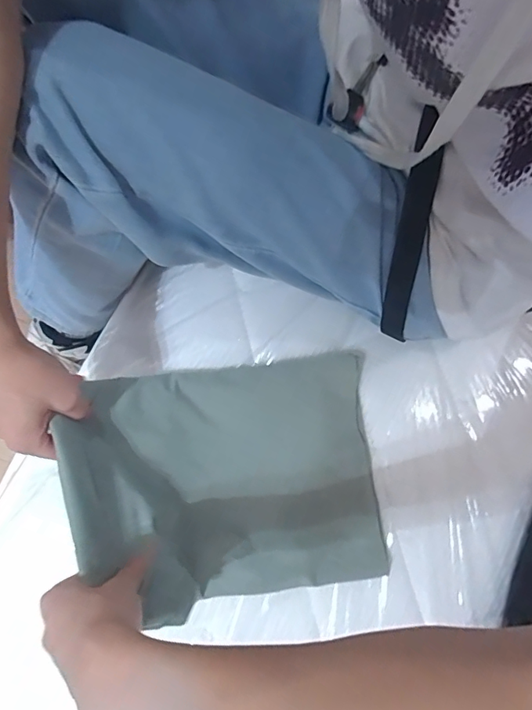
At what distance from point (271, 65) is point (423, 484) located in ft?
1.405

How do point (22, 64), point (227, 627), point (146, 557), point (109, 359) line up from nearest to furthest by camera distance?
point (22, 64) < point (146, 557) < point (227, 627) < point (109, 359)

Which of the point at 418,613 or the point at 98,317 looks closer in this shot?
the point at 418,613

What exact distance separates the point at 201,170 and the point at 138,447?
0.848ft

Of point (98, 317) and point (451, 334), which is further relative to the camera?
point (98, 317)

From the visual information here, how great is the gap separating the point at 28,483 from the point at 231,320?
27.5 cm

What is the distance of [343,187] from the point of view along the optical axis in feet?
1.233

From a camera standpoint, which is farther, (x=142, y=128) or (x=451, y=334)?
(x=451, y=334)

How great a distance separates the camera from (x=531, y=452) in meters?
0.494

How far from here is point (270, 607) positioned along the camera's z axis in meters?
0.466

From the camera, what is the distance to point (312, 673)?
210mm

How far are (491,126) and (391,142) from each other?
0.115 metres

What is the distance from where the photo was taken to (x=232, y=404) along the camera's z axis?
0.468 m

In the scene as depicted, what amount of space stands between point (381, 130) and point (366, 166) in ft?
0.159

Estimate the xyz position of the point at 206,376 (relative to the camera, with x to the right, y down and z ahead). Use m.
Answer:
(-0.061, 0.022, 0.468)

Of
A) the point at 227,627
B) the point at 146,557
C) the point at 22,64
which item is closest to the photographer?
the point at 22,64

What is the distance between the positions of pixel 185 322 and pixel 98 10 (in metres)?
0.283

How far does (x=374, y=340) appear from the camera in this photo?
52.5 centimetres

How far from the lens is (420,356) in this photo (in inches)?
20.40

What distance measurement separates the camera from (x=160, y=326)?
0.505 meters

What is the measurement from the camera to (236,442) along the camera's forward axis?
0.466 meters

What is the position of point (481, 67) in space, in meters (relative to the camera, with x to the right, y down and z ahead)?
(0.100, -0.134, 0.212)

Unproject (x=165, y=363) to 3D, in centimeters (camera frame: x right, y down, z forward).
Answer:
(-11.0, 0.9, 49.8)
